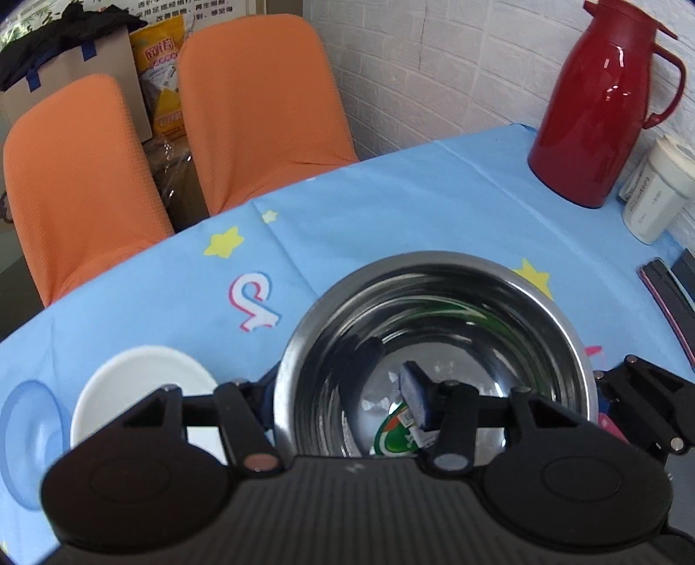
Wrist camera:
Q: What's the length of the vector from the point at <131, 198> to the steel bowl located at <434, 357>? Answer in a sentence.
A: It's about 634 millimetres.
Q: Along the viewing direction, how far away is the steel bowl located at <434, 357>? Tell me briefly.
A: 171 millimetres or so.
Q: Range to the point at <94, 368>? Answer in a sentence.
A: I'd say 192 millimetres.
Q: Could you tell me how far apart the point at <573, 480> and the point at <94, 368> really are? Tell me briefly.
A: Roughly 298 millimetres.
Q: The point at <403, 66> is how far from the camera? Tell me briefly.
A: 632 millimetres, roughly.
